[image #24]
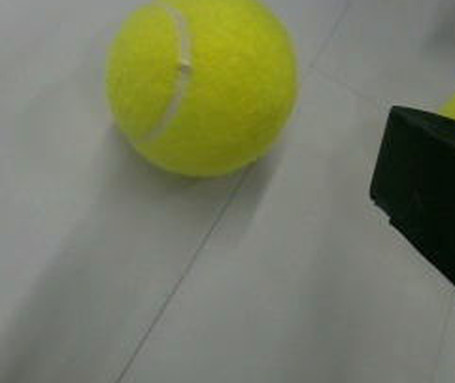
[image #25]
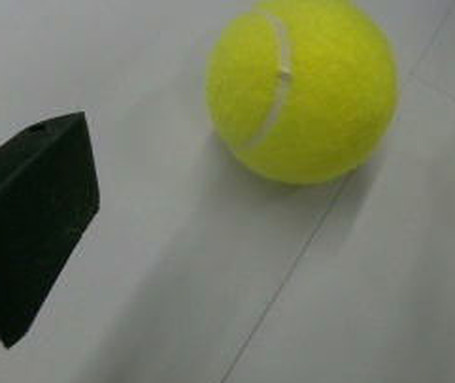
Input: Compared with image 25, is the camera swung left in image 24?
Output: no
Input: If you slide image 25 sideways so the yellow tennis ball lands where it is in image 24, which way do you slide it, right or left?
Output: left
